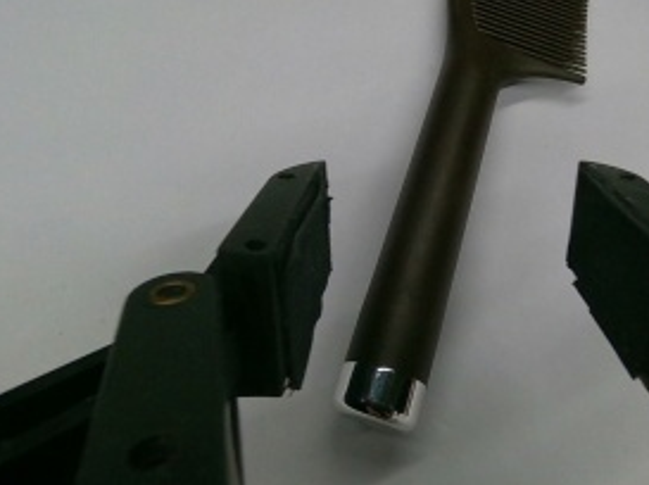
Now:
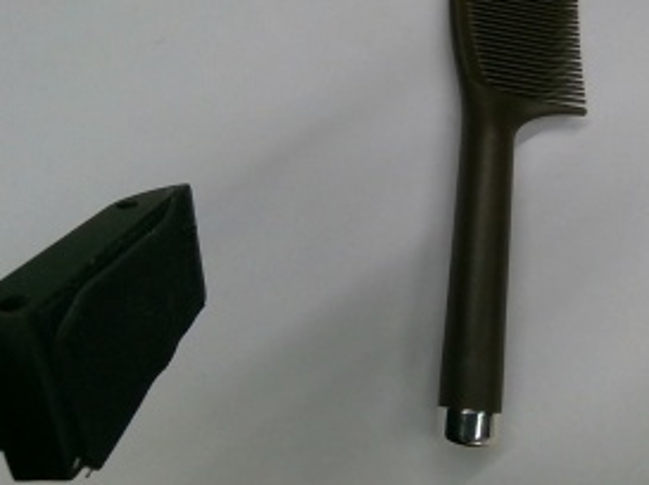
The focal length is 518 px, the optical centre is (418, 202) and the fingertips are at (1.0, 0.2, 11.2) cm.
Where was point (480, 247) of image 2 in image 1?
[436, 180]
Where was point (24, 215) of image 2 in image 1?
out of view
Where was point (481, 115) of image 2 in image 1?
[465, 53]
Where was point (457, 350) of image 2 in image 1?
[385, 293]
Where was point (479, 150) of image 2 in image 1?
[457, 86]
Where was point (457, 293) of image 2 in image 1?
[398, 228]
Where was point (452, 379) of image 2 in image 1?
[371, 329]
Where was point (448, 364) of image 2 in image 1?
[369, 310]
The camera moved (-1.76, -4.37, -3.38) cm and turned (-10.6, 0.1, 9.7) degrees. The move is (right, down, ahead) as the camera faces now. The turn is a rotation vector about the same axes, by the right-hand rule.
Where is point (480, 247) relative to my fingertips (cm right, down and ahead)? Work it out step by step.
Match in image 1: (436, 180)
Lens distortion: small
Corrected for the turn = (436, 180) rotated by (10.6, -0.1, -9.7) degrees = (423, 80)
Shift in y = 80 - 247 = -167 px
Pixels from centre = 80 - 202 = -122 px
Depth = (focal length * move down - pixels from centre * move ahead) / shift = (518 * (-4.37) - (-122) * (-3.38)) / (-167) = (-2263.66 - 412.36) / (-167) = -2676.02 / (-167) = 16.0 cm
Right of the camera = (x - centre x) * depth / focal length = (480 - 418) * 16.0 / 518 = 1.9 cm
Down from the camera = (y - centre y) * depth / focal length = (247 - 202) * 16.0 / 518 = 1.4 cm
Offset = (right, down, depth) - fingertips = (1.9, 1.4, 16.0) - (1.0, 0.2, 11.2) = (0.9, 1.2, 4.8) cm
Between the fingers? no
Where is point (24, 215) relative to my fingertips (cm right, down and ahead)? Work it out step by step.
Match in image 1: out of view, so can't triangulate
Depth by eye: about 17.6 cm
Right of the camera = (x - centre x) * depth / focal length = (24 - 418) * 17.6 / 518 = -13.4 cm
Down from the camera = (y - centre y) * depth / focal length = (215 - 202) * 17.6 / 518 = 0.4 cm
Offset = (right, down, depth) - fingertips = (-13.4, 0.4, 17.6) - (1.0, 0.2, 11.2) = (-14.4, 0.2, 6.4) cm
Between the fingers? no
